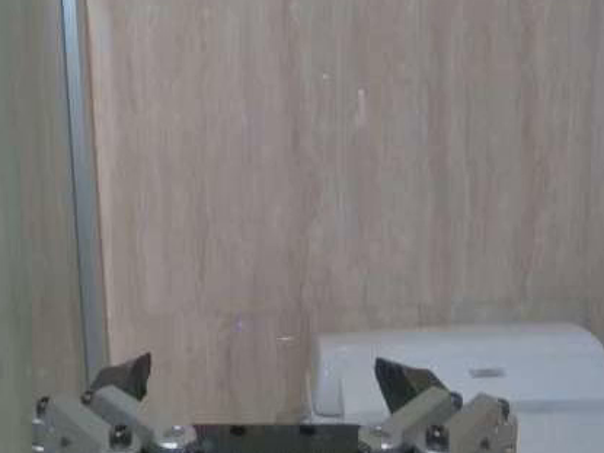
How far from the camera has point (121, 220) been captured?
0.825 m

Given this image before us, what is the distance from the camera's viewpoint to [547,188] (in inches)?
34.77

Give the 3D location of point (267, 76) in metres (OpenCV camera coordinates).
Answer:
(-0.061, -0.194, 0.819)

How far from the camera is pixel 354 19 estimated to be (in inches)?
32.36

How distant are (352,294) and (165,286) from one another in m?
0.340

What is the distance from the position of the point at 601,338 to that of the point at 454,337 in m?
0.341

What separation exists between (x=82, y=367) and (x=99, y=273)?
12.9 centimetres

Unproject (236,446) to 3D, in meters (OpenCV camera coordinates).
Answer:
(-0.019, 0.048, 0.137)

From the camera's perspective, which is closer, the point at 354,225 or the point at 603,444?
the point at 603,444

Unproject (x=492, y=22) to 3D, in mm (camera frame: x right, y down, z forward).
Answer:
(322, -260, 844)

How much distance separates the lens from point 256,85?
2.689ft

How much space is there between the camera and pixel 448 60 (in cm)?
84.4

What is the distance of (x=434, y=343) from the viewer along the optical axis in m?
0.738

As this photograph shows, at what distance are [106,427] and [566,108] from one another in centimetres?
91.9

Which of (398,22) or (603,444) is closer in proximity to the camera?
(603,444)

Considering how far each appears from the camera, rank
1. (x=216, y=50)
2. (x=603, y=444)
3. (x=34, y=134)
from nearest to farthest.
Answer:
1. (x=603, y=444)
2. (x=34, y=134)
3. (x=216, y=50)

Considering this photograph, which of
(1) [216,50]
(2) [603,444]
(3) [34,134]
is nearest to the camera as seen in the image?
(2) [603,444]

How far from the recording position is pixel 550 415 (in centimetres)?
57.9

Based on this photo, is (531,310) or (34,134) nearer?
(34,134)

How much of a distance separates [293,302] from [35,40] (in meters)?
0.537

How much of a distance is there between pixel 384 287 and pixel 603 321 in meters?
0.393

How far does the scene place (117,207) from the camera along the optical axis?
2.698 feet

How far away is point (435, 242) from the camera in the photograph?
876mm
